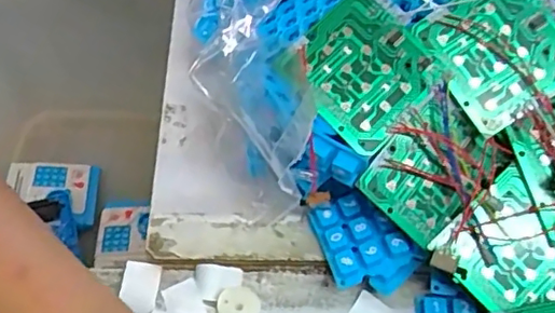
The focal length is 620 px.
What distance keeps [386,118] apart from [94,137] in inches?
41.78

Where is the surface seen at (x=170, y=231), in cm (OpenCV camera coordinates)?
(-6.1, 4.3, 35.9)

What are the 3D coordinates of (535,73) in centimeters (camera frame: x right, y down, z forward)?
(13.7, -4.4, 33.4)

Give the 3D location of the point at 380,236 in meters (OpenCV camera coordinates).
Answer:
(0.056, 0.043, 0.341)

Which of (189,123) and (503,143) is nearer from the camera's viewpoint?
(503,143)

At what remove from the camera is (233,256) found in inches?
13.91

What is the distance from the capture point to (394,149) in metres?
0.33

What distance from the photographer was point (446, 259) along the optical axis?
320mm

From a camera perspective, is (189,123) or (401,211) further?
(189,123)

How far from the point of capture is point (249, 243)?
358 millimetres

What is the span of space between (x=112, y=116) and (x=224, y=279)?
3.221ft

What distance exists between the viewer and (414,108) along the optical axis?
332mm

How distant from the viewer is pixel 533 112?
13.11 inches

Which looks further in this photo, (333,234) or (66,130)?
(66,130)

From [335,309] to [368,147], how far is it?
0.09 metres

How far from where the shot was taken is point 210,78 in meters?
0.38

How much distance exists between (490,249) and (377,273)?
59 millimetres

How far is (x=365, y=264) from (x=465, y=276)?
0.164 feet

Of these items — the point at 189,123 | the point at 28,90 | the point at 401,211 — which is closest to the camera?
the point at 401,211

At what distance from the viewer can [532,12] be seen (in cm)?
33.9

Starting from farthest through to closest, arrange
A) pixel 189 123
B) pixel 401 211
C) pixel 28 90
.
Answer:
pixel 28 90 → pixel 189 123 → pixel 401 211

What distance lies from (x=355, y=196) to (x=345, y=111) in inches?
2.00

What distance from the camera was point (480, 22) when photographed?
33.9cm
